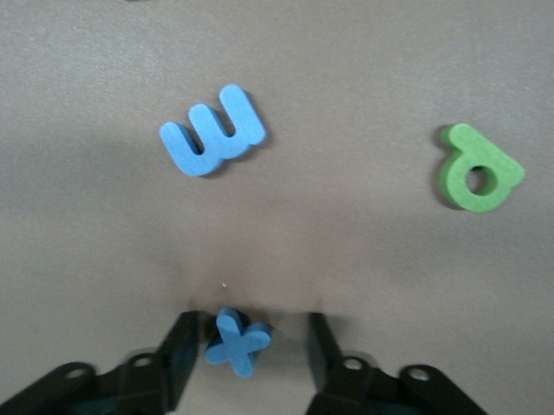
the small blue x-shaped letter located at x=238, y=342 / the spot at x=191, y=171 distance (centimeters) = 7
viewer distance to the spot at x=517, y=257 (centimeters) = 14
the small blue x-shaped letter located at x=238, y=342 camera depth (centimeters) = 15
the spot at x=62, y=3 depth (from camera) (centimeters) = 14
